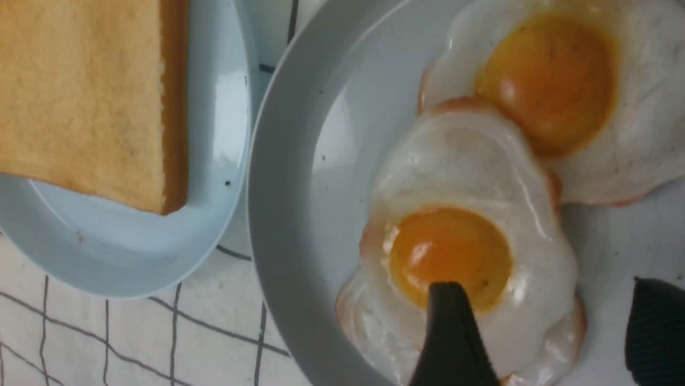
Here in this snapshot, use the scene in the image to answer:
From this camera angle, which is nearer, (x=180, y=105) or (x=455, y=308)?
(x=455, y=308)

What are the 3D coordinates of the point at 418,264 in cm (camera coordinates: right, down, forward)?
(2.2, 2.0, 16.0)

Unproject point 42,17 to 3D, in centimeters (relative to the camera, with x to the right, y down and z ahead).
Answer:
(-12.5, -7.4, 19.5)

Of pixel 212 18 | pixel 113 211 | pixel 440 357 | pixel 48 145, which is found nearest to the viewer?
pixel 440 357

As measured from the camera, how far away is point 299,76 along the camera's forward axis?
6.69 inches

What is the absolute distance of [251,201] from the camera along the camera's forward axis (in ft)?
0.600

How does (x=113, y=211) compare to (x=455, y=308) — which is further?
(x=113, y=211)

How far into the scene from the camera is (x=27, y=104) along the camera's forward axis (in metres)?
0.213

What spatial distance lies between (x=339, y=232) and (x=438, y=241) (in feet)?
0.159

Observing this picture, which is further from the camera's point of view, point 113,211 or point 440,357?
point 113,211

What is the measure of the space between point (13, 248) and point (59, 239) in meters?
0.056

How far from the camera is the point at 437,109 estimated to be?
0.152 m

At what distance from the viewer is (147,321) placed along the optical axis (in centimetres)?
25.0

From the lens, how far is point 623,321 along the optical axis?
15.7 cm

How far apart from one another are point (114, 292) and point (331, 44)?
0.507ft

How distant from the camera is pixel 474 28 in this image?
151mm

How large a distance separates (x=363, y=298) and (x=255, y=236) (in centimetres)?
4.8

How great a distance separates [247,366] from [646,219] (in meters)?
0.176

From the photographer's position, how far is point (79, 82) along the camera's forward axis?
0.658 feet

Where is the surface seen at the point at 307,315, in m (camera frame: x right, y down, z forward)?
(-0.018, 0.046, 0.197)

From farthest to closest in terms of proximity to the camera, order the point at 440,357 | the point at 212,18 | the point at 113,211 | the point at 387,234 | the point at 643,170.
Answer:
the point at 113,211 > the point at 212,18 > the point at 387,234 > the point at 643,170 > the point at 440,357

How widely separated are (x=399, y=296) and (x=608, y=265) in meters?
0.068

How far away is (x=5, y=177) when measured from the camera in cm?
25.6
